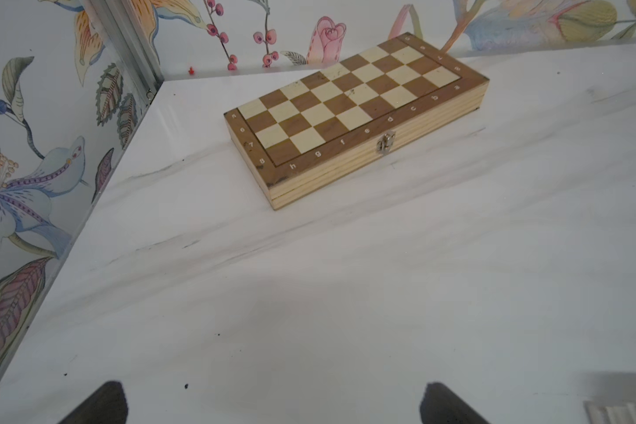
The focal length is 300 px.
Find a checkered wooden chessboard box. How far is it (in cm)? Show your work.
Location: (313, 130)
Opposite edges: (247, 162), (455, 59)
Size in the image = sqrt((455 - 247)**2 + (162 - 59)**2) = 232 px
Real size ~ 23.7 cm
Distance from the camera = focal length * real size / size in the image = 300 * 23.7 / 232 = 30.6 cm
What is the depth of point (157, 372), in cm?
21.2
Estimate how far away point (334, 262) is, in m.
0.24
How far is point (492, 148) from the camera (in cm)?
27.5
